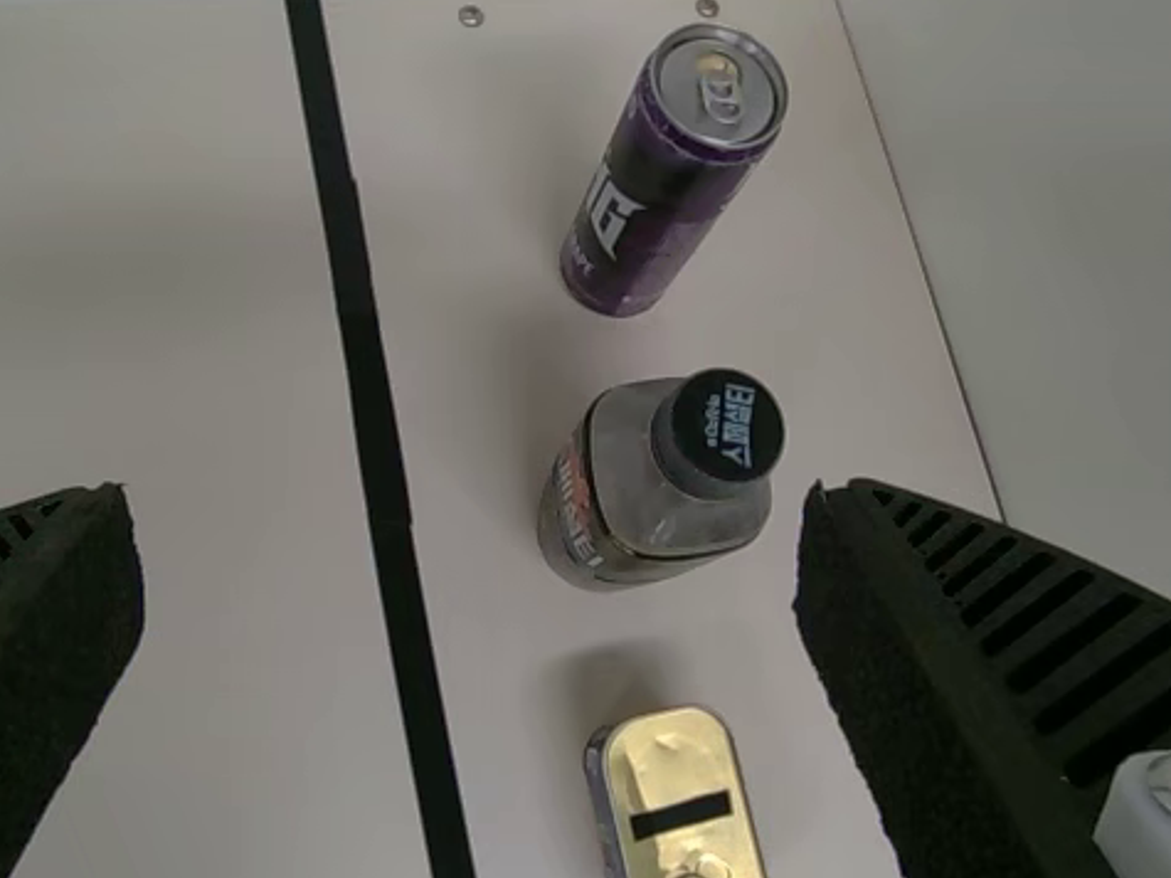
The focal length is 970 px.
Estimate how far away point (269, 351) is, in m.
0.45
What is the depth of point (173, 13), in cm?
49.5
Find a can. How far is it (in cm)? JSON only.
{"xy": [711, 97], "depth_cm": 35.8}
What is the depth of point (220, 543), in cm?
42.6
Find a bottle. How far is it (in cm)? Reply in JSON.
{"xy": [654, 492], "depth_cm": 32.6}
